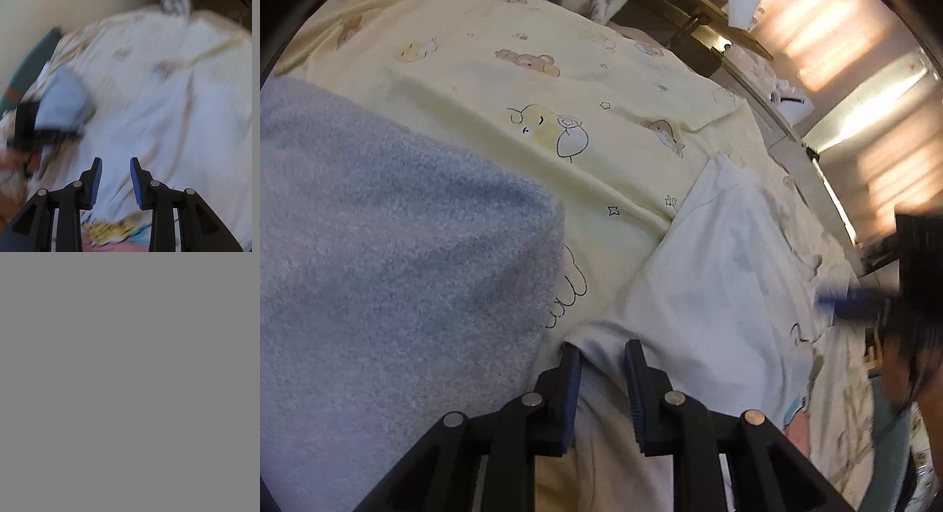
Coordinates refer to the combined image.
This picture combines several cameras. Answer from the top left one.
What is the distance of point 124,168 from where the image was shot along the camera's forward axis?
0.652 feet

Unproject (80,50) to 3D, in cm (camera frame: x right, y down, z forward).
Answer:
(-18.7, -33.2, 41.3)

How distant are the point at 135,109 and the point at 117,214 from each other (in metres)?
0.203

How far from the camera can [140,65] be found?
0.877ft

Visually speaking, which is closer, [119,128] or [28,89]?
[119,128]

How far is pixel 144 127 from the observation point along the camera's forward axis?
212 millimetres

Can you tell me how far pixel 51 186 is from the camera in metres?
0.250

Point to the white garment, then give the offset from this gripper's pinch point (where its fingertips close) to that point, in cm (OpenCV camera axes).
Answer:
[153, 126], offset (6.0, -3.9, 7.9)

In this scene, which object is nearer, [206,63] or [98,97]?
[206,63]

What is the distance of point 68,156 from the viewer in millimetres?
258

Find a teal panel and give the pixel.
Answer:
[33, 67]

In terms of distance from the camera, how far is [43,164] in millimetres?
283

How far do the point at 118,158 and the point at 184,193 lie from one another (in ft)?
0.509

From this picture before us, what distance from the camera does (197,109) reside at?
17.8 centimetres

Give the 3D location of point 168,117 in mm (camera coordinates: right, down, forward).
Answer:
(75, -15, 199)

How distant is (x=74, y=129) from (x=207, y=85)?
0.309 meters

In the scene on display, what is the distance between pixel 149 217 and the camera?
147mm

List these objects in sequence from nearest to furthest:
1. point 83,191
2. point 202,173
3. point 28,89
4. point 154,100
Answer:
point 83,191 → point 202,173 → point 154,100 → point 28,89

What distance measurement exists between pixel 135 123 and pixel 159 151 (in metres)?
0.069
